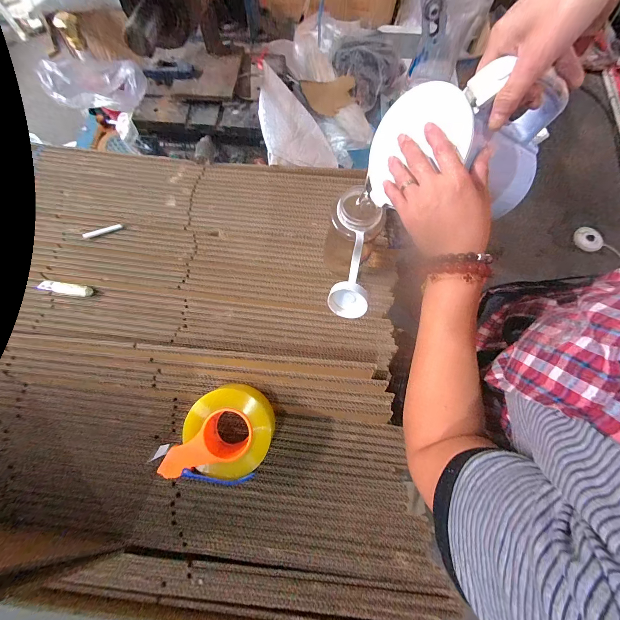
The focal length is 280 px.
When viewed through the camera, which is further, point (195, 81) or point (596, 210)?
point (596, 210)

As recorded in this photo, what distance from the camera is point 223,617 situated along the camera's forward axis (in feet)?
1.388

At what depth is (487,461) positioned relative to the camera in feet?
0.718

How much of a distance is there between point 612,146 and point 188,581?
8.859 feet

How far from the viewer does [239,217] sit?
2.033 feet

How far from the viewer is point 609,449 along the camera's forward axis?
0.497ft

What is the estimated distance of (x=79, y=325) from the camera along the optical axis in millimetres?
574

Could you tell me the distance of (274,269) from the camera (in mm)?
593

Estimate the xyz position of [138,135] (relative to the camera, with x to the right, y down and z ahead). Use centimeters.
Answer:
(-42.3, -42.9, 69.3)

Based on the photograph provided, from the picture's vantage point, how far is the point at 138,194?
63.7cm

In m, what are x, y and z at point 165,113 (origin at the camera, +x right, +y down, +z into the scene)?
(-0.330, -0.449, 0.642)

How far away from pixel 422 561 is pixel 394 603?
0.074 metres

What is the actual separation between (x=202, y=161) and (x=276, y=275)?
336mm

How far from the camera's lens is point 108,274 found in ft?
1.953

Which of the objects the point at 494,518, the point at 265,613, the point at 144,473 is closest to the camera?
the point at 494,518

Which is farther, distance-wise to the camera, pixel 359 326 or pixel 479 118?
pixel 359 326

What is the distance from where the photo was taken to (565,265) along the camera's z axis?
57.70 inches

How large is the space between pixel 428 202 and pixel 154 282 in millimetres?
543

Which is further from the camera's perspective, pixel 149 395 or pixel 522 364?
pixel 149 395

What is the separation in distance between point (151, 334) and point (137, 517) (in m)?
0.312

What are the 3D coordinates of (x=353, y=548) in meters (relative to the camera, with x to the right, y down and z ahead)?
(0.070, 0.389, 0.459)

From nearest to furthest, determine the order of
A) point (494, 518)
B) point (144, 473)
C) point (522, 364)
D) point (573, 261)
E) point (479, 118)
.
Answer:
point (494, 518)
point (522, 364)
point (479, 118)
point (144, 473)
point (573, 261)

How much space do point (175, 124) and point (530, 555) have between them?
84.5 cm
